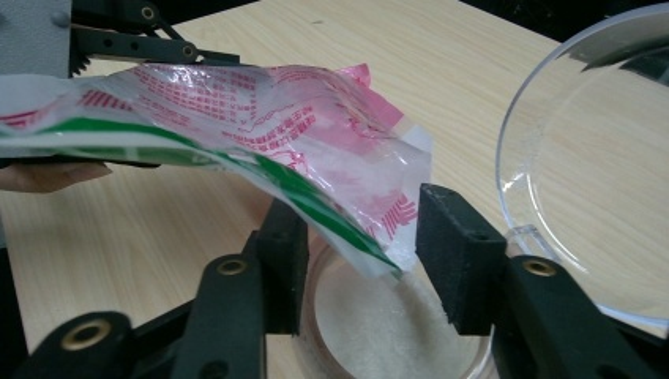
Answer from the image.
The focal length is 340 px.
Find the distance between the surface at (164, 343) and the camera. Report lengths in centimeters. 6.4 cm.
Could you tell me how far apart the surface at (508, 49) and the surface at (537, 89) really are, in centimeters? 37.4 cm.
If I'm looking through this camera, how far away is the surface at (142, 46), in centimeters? 15.3 cm.
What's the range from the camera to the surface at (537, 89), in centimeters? 11.2 cm.
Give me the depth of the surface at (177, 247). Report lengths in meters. 0.238 m.
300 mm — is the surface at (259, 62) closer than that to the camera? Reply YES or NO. NO.
